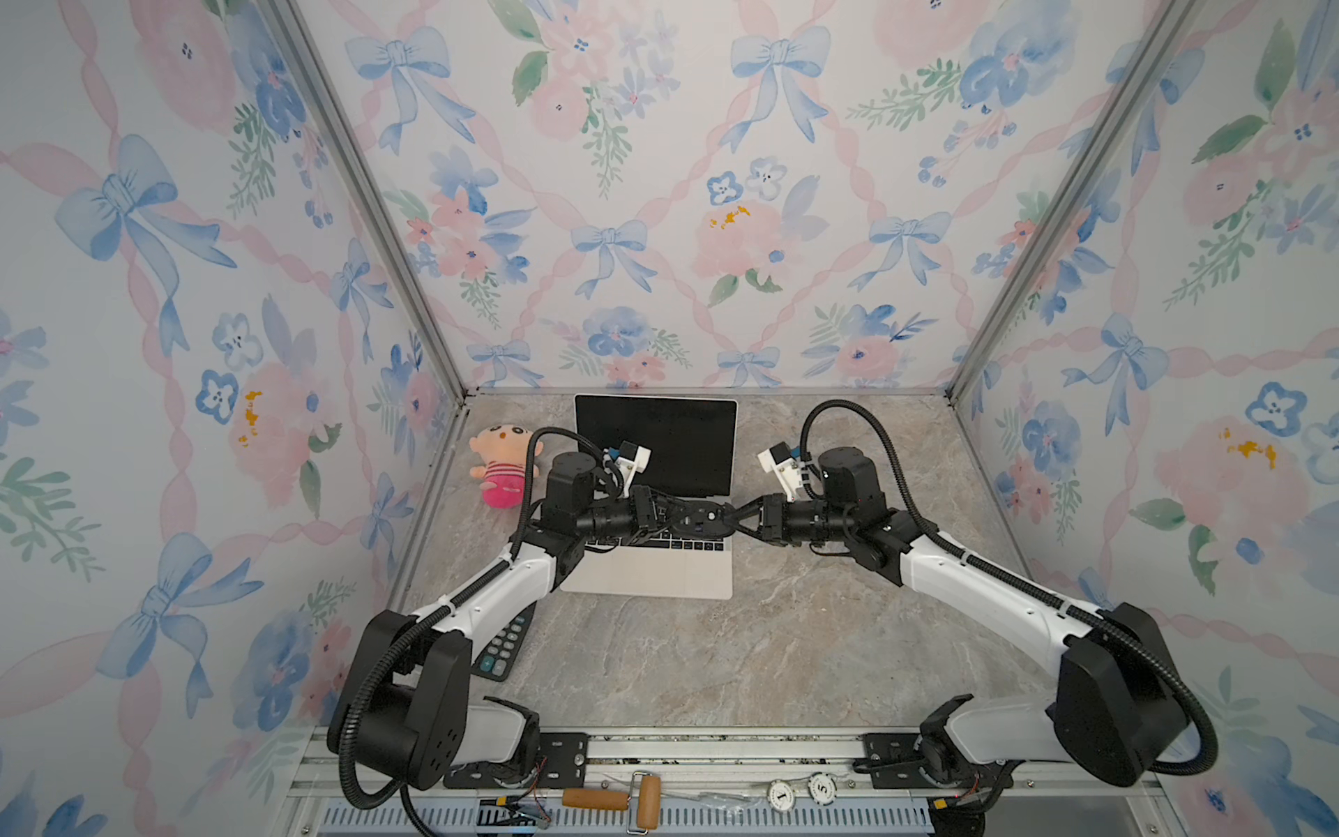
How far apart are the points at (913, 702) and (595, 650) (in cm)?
50.8
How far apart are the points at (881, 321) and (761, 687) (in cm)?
77.9
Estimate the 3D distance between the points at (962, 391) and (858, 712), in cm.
79.2
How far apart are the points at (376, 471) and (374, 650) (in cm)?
57.8
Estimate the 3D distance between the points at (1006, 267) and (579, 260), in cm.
83.1
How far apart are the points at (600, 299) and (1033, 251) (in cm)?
82.6
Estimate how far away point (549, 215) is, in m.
0.943
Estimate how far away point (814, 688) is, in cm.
82.1
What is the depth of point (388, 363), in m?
0.992
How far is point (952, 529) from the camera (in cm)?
100.1
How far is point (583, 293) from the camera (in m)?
1.068
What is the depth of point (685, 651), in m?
0.859
